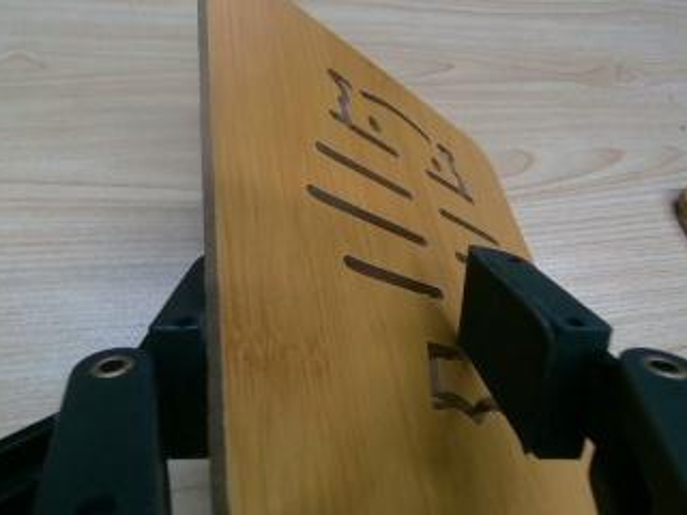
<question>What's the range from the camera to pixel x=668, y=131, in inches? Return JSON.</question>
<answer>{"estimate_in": 9.8}</answer>
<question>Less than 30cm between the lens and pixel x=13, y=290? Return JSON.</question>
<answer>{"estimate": true}</answer>
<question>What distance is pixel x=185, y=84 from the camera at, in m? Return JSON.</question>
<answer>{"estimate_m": 0.197}</answer>
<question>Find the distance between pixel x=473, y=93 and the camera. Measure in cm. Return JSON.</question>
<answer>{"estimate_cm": 23.3}</answer>
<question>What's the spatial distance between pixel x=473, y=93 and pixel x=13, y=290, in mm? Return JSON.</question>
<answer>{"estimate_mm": 212}</answer>
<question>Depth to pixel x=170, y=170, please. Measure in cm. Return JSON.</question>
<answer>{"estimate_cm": 17.2}</answer>
